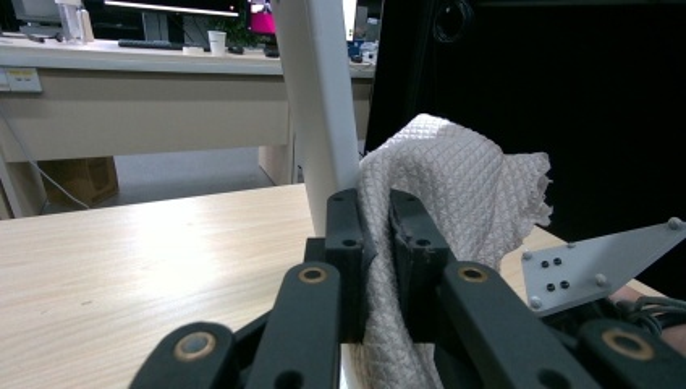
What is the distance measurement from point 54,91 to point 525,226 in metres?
1.716

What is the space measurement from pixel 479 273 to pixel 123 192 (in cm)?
222.9

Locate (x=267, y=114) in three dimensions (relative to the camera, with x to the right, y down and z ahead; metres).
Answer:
(-0.371, -0.400, 1.735)

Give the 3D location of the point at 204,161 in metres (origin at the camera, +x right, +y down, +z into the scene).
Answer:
(-0.956, -0.235, 2.427)

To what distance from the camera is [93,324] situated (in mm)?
316

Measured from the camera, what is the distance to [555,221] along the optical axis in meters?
1.208

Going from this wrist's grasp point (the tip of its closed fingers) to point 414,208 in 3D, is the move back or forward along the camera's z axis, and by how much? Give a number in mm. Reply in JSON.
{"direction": "back", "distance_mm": 19}

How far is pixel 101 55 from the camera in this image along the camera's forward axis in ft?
4.351

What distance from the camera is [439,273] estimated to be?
77 mm

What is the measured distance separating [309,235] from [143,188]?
6.100ft

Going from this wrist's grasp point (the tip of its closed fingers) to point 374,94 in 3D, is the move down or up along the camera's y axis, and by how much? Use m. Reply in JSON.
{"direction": "up", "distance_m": 0.475}

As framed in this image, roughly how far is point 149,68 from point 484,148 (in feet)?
5.251

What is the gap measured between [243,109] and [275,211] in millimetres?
1267

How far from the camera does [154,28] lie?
1.809 m

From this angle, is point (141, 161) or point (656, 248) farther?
point (141, 161)

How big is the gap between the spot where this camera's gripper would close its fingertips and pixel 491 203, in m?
0.047

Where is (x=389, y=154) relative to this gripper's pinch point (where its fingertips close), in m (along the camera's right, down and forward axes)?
(0.006, -0.021, 0.001)

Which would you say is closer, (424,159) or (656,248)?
(424,159)

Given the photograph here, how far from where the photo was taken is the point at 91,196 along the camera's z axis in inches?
67.68

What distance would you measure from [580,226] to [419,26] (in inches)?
39.20

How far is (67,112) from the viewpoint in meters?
1.374

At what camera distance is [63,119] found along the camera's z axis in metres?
1.378

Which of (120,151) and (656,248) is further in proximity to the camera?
(120,151)

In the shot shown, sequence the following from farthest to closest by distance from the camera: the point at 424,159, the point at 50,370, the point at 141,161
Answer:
the point at 141,161 → the point at 50,370 → the point at 424,159

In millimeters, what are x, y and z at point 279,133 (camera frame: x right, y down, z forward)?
(-328, -317, 1812)

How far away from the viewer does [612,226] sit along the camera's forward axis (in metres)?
1.064

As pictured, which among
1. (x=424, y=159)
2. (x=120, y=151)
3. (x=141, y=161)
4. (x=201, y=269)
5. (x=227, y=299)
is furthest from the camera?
(x=141, y=161)
